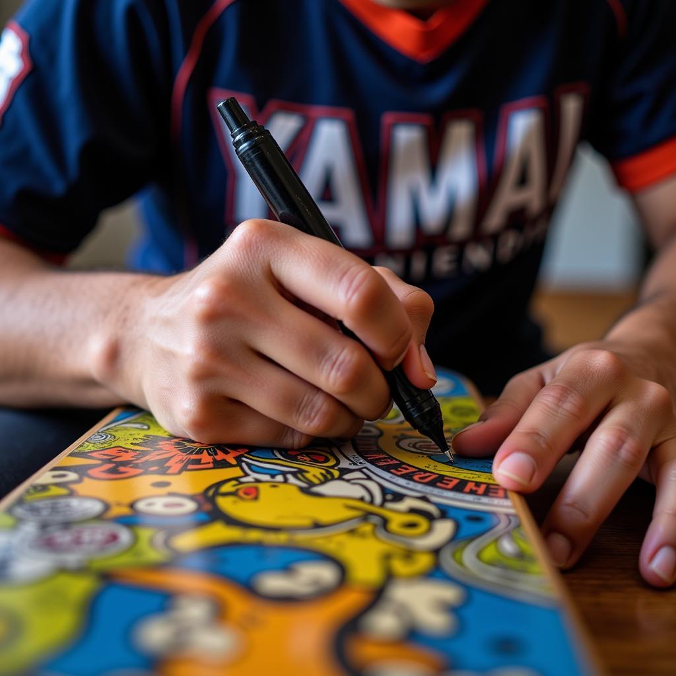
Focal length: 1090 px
Sanity check: how long is the black marker pen really? About 140 millimeters
